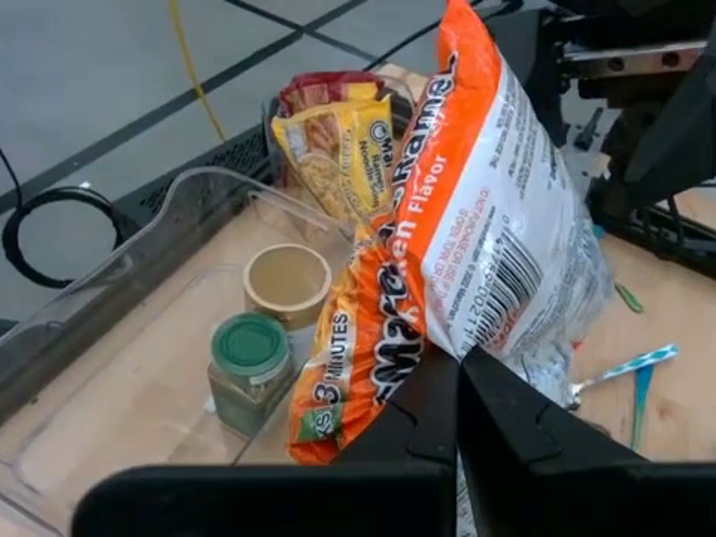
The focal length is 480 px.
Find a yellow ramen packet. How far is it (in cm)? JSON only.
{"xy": [334, 139], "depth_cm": 45.3}
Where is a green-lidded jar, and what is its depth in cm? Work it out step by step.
Position in the image: (252, 366)
Opposite edges: (209, 379), (290, 369)
Span in pixels = sqrt((290 - 209)**2 + (379 - 369)**2) = 82 px
Physical span ~ 5.1 cm
Distance from the camera = focal length * physical span / span in pixels = 480 * 5.1 / 82 = 29.9 cm
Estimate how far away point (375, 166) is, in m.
0.48
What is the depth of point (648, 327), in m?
0.51
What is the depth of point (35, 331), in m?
0.34
